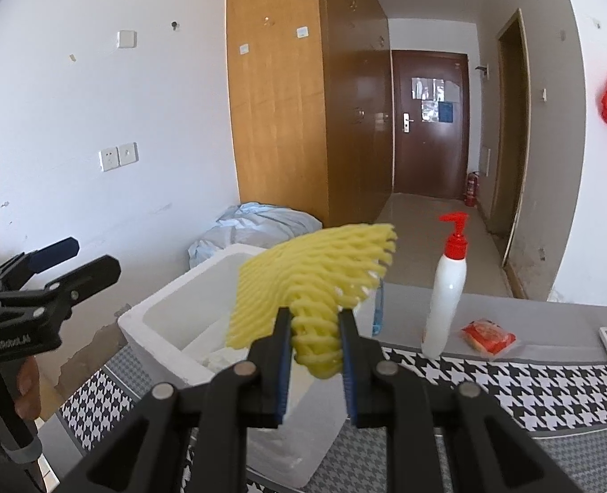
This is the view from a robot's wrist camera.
Q1. how far apart the surface at (300,200) and the surface at (289,12)
[1] 505 mm [2] 112 mm [3] 1070 mm [4] 238 mm
A1. [3] 1070 mm

Q2. distance camera the surface at (352,134)
[1] 866 mm [2] 1695 mm
A2. [2] 1695 mm

Q3. How far off is the surface at (278,322) from whoever took this picture?
[1] 167 mm [2] 69 mm [3] 107 mm [4] 44 mm
A3. [3] 107 mm

Q4. the depth at the surface at (350,198)?
[1] 1818 mm [2] 5656 mm [3] 1031 mm [4] 3207 mm
A4. [1] 1818 mm

